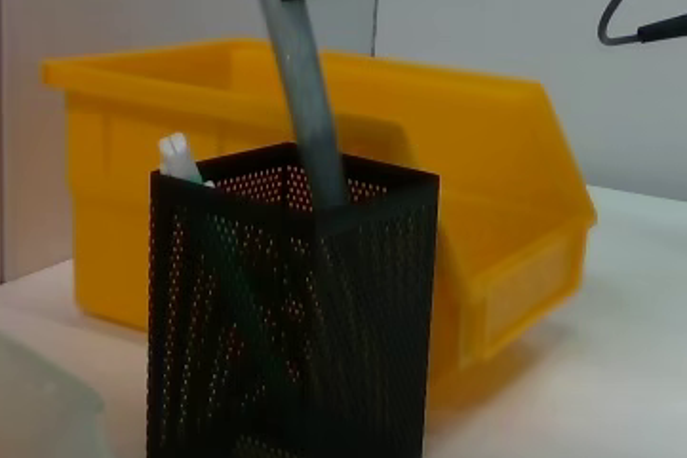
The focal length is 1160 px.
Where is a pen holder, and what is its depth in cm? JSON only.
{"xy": [290, 310], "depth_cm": 35.9}
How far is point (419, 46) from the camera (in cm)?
89.9
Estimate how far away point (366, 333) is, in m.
0.38
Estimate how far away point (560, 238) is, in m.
0.51
